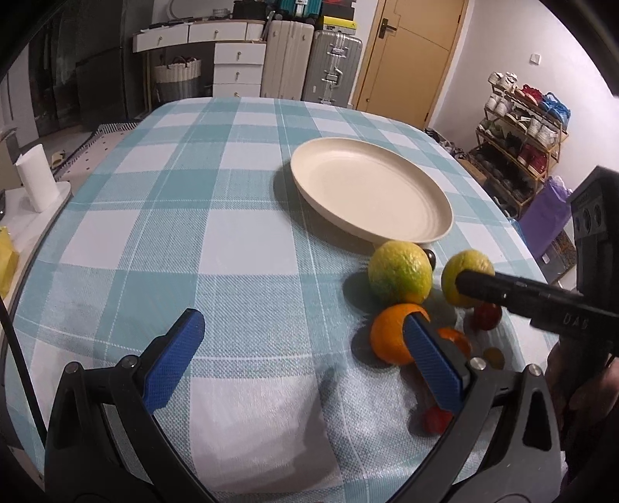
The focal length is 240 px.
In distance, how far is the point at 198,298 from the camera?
149 millimetres

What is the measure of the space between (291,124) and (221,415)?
16.33 inches

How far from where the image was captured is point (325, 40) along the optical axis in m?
1.137

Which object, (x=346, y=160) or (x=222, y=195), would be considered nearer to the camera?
(x=222, y=195)

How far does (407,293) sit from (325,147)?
224 millimetres

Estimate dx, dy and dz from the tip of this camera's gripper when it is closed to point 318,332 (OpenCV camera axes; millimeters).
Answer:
(10, 25, 18)

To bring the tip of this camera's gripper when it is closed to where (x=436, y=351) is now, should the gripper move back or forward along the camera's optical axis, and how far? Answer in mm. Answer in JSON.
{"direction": "back", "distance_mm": 56}

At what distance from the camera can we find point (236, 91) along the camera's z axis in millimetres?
1374

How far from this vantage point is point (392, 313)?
0.134 m

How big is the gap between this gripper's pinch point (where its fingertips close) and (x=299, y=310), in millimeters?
30

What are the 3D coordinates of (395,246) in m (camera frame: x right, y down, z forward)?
(0.063, 0.003, 0.154)

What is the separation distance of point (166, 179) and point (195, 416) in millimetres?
233

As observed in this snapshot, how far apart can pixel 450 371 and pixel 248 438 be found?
0.356ft

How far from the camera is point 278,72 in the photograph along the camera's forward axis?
1.302 meters

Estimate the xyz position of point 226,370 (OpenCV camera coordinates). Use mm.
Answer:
(-46, 76, 121)

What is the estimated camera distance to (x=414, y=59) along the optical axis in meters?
1.606

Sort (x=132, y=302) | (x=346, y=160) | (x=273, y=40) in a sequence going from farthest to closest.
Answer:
(x=273, y=40), (x=346, y=160), (x=132, y=302)

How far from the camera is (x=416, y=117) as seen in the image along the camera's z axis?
83.08 inches

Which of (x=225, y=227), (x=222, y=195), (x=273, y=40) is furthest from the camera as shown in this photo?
(x=273, y=40)

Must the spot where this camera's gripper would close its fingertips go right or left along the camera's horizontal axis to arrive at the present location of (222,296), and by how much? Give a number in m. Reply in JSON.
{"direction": "left", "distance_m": 0.055}

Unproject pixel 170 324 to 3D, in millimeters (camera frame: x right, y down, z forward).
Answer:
(-87, 53, 132)

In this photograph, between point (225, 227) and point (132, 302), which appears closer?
point (132, 302)

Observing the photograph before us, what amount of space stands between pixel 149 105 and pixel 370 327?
2.019 metres

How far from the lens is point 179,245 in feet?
0.573

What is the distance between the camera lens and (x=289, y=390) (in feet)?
0.394

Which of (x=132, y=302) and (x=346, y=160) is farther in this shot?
(x=346, y=160)

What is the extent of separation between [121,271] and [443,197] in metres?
0.345
